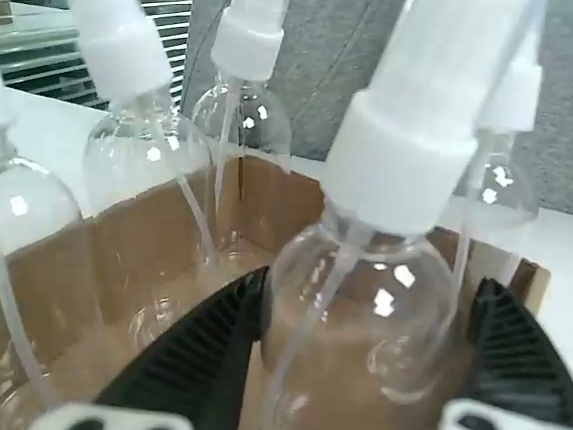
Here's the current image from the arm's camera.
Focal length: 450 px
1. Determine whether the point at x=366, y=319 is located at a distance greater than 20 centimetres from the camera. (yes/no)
no
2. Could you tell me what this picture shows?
A robot or hand-held gripper with black fingers is around a clear bottle with a white top, with more bottles like it in and around an open cardboard box.
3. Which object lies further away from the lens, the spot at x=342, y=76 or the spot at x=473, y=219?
the spot at x=342, y=76
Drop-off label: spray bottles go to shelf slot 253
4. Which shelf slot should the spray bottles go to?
Slot 253
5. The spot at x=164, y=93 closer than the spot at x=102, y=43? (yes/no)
no
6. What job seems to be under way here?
A gripper seems to be picking up or placing a bottle at a cardboard box.
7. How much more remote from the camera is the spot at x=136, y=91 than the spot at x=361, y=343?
4.8 centimetres
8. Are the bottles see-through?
Yes, the bottles are clear.
